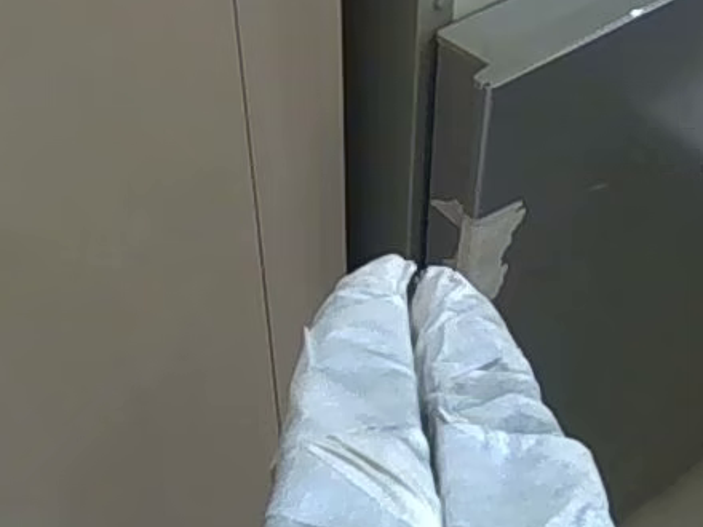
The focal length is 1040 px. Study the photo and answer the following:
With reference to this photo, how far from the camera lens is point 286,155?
62.7cm

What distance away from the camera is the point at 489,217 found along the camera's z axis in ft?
2.111

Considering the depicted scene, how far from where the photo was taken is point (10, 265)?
0.536 m

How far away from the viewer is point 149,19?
1.658 ft

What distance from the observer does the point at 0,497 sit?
2.107ft

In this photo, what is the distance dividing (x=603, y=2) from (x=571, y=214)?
14.3cm

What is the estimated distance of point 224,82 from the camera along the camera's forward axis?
0.558 m

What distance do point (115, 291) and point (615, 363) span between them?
1.626 feet

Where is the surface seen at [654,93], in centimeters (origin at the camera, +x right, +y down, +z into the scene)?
(18.8, -10.6, 67.9)

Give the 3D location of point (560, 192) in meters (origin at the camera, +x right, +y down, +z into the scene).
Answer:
(0.130, -0.045, 0.678)

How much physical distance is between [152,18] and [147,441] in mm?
312

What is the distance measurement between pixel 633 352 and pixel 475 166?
394 millimetres

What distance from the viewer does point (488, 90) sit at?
569 millimetres

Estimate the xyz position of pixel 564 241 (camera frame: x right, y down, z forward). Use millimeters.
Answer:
(143, -15, 722)

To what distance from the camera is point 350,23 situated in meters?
0.624

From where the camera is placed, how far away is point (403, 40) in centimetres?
60.9

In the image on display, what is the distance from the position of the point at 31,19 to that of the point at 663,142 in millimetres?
436

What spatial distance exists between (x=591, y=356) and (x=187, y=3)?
1.640 feet
